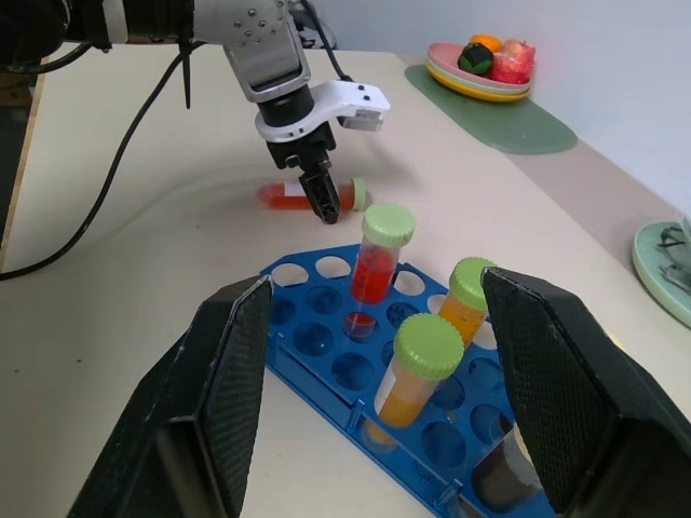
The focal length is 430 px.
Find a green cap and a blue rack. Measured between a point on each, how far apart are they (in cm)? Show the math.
Green cap: at (387, 221), depth ≈ 27.9 cm
Blue rack: at (335, 371), depth ≈ 28.2 cm
Difference across the image ≈ 10.4 cm
Depth difference = 28.2 - 27.9 = 0.3 cm
Distance = √(difference across the image² + depth difference²) = √(10.4² + 0.3²) = 10.4 cm
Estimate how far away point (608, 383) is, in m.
0.061
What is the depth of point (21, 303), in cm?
31.1
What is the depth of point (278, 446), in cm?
27.3
